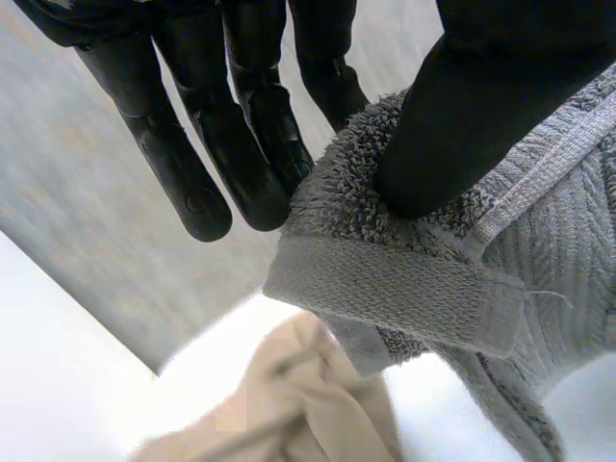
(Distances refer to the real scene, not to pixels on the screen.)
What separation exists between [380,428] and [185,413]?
34.8 cm

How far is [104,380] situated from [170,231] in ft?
0.874

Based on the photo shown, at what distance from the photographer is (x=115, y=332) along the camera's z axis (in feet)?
2.289

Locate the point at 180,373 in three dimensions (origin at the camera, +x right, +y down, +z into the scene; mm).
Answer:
(-232, 252, 678)

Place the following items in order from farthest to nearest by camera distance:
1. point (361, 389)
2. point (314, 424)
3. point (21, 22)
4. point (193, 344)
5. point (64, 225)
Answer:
1. point (193, 344)
2. point (64, 225)
3. point (21, 22)
4. point (361, 389)
5. point (314, 424)

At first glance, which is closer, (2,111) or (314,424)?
(314,424)

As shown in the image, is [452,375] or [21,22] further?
[21,22]

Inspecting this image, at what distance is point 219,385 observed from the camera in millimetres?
585

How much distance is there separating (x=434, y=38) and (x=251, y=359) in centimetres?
68.1

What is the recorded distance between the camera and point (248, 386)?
0.394 metres

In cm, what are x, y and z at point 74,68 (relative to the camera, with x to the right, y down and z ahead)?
(-35.8, -25.3, 57.1)

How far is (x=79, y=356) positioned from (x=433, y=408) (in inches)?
21.11

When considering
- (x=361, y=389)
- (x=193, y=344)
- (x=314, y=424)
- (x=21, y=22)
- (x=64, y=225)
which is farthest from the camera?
(x=193, y=344)

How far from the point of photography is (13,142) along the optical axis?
1.882ft

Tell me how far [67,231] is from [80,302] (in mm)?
130

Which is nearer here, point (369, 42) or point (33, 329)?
point (33, 329)

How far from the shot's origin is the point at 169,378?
0.686 metres

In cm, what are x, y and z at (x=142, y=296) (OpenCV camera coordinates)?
(-30.7, 11.6, 69.6)

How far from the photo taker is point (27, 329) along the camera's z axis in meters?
0.541

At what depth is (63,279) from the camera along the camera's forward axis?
2.118 feet

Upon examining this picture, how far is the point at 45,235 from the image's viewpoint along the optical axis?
0.621 meters

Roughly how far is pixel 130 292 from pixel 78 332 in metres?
0.104

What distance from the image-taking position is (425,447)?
0.332 metres
